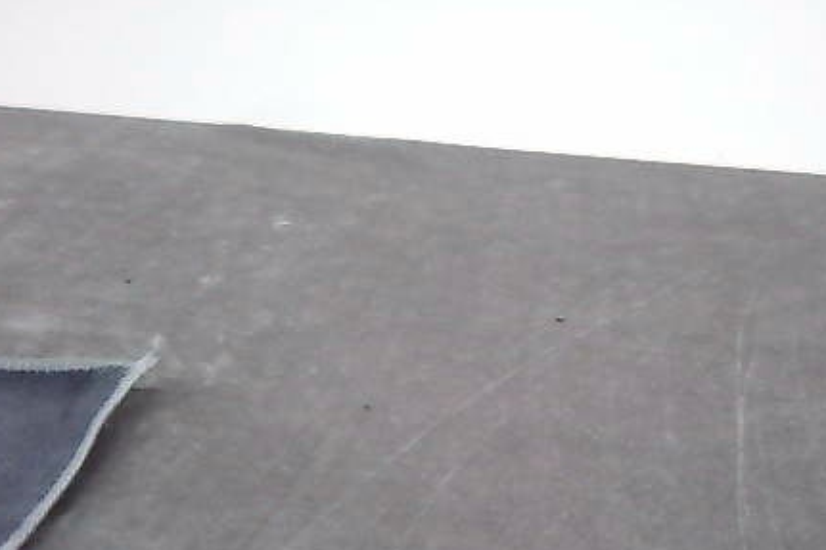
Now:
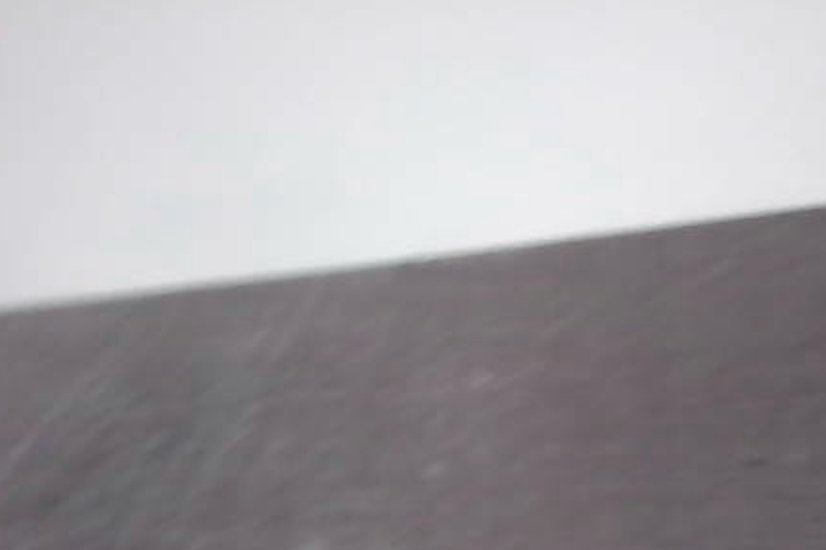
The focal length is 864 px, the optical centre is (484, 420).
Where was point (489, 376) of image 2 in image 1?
[293, 220]
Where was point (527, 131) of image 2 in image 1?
[380, 9]
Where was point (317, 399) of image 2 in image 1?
[85, 208]
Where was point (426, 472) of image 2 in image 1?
[199, 279]
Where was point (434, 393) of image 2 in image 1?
[226, 224]
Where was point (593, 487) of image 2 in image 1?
[386, 316]
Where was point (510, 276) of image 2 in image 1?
[335, 157]
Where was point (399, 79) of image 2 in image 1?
out of view
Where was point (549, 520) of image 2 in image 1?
[331, 333]
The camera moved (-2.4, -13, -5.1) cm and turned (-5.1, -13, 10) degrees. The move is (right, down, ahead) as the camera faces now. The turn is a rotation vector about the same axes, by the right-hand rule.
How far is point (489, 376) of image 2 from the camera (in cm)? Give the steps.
In image 1: (293, 220)
Lens distortion: small
Corrected for the turn = (293, 220) rotated by (5.1, 13, -10) degrees = (451, 164)
Parallax in y = 164 - 376 = -212 px
Pixels from centre = 164 - 420 = -256 px
Depth = (focal length · move down - pixels from centre · move ahead) / parallax = (864 · (-13) - (-256) · (-5.1)) / (-212) = (-11232 - 1305.6) / (-212) = -12537.6 / (-212) = 59.1 cm
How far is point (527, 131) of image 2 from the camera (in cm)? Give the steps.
In image 1: (380, 9)
Lens distortion: small
Corrected for the turn = (380, 9) rotated by (5.1, 13, -10) degrees = (496, -76)
Parallax in y = -76 - 131 = -207 px
Pixels from centre = -76 - 420 = -496 px
Depth = (focal length · move down - pixels from centre · move ahead) / parallax = (864 · (-13) - (-496) · (-5.1)) / (-207) = (-11232 - 2529.6) / (-207) = -13761.6 / (-207) = 66.5 cm
